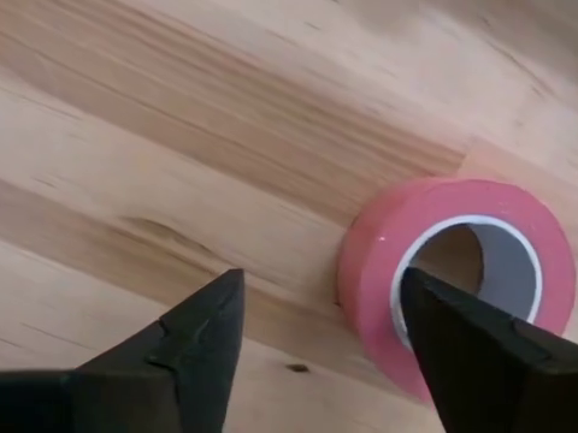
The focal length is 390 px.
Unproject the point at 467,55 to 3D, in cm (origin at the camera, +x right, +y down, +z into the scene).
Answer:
(5.5, -4.9, 11.9)

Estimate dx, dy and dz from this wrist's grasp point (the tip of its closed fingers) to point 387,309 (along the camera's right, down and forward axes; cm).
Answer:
(1.3, 0.5, -1.0)

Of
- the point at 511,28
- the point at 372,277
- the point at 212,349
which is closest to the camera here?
the point at 212,349

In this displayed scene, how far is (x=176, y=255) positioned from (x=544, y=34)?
133mm

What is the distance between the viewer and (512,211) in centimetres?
10.0

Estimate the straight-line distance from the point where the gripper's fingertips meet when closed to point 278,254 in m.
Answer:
0.020

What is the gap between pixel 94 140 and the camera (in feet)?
0.367

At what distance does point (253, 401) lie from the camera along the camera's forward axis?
0.404 ft

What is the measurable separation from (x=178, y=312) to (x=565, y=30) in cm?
14.0

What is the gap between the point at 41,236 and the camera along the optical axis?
113mm

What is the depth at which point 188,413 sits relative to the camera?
64mm

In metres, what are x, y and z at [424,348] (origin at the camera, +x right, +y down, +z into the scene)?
(0.032, 0.031, 0.091)

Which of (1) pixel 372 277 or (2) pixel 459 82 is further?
(2) pixel 459 82

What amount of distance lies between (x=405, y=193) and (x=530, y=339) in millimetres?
50

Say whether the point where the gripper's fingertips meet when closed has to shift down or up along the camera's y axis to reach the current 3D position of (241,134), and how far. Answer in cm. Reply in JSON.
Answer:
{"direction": "up", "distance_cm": 4.3}

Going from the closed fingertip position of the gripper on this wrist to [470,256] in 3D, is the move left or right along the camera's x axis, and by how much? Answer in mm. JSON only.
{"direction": "right", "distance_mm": 46}

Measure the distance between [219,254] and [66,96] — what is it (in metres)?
0.062

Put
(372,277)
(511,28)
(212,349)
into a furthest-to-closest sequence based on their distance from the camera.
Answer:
(511,28) > (372,277) > (212,349)

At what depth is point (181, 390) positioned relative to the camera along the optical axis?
0.201ft

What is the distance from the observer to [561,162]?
125 mm

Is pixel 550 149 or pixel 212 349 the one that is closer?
pixel 212 349

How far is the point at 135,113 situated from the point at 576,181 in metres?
0.140

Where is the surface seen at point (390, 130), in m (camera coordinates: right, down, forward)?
(0.031, -0.026, 0.119)

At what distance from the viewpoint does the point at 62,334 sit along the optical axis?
0.116 meters

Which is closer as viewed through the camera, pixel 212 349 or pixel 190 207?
pixel 212 349

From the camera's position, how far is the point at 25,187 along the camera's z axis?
0.365ft
